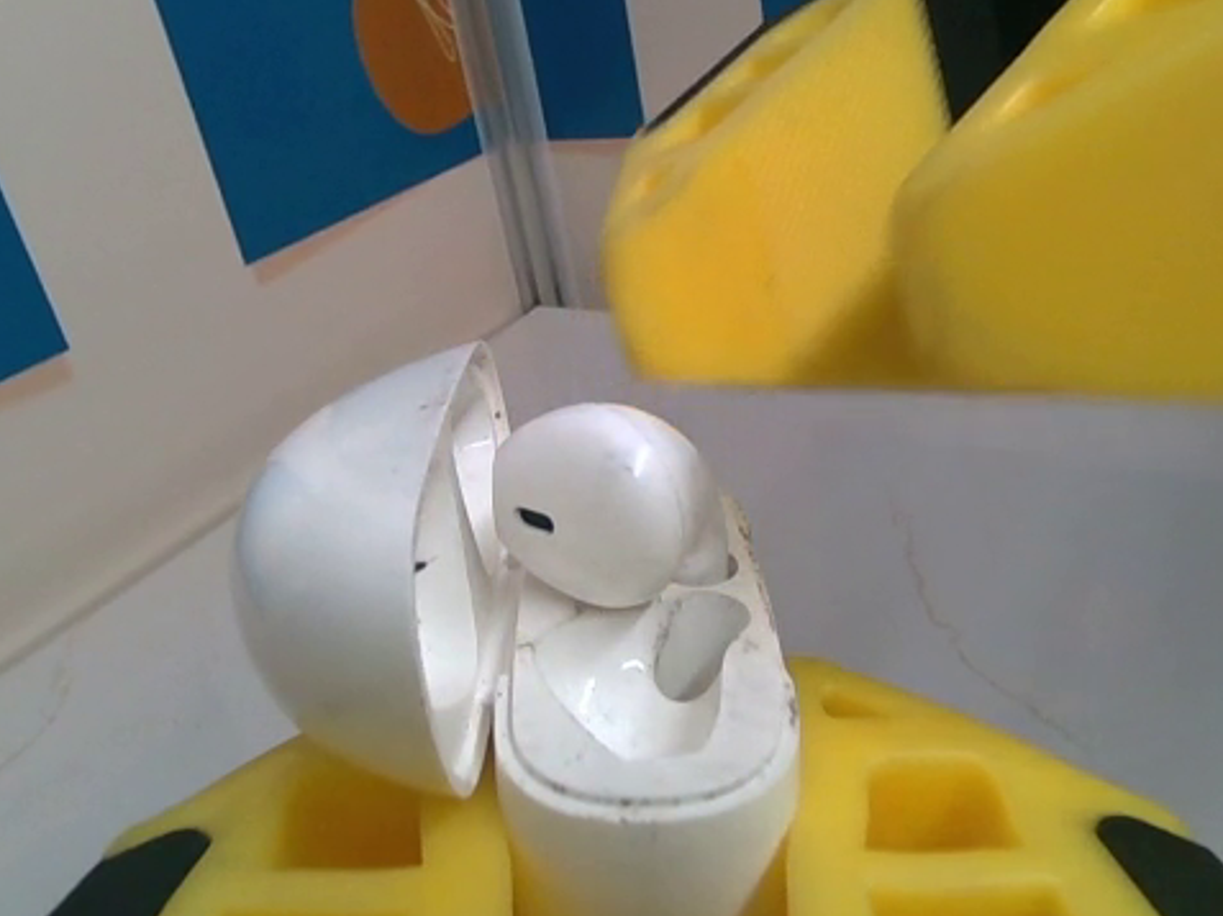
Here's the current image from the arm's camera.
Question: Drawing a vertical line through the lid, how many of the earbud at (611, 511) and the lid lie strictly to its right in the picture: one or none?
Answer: One

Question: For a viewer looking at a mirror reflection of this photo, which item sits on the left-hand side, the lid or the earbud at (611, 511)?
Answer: The earbud

